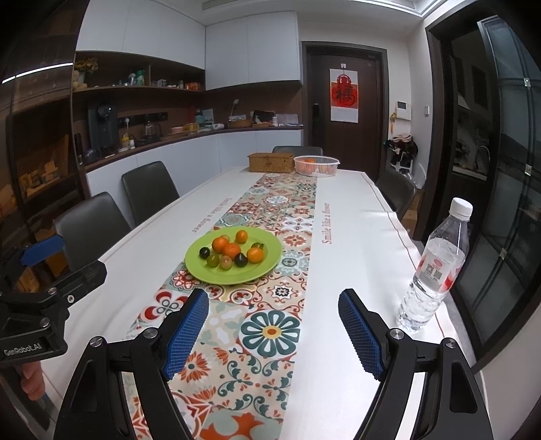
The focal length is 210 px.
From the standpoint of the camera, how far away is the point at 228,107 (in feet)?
6.832

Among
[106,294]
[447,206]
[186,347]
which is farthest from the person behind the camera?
[447,206]

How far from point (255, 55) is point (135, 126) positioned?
4.364ft

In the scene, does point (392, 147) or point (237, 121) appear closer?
point (392, 147)

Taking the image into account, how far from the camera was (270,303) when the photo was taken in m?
0.352

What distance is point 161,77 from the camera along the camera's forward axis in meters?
1.370

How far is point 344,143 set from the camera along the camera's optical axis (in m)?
2.220

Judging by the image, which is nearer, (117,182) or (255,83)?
(117,182)

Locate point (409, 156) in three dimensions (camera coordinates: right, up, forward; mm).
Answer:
(1384, 785, 1698)

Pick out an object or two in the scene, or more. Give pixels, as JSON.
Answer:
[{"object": "water bottle", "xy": [434, 267]}]

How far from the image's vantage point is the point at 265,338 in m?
0.288

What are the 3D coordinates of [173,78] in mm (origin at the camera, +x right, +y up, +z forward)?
(-1042, 1617, 1541)

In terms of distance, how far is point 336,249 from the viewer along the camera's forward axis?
0.486m

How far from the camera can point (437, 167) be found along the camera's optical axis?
4.527 feet

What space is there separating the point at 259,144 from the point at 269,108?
18.93 inches

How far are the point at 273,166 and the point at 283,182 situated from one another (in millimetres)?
224

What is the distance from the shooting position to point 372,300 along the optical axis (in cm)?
34.0

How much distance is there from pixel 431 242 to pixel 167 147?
1.608 metres
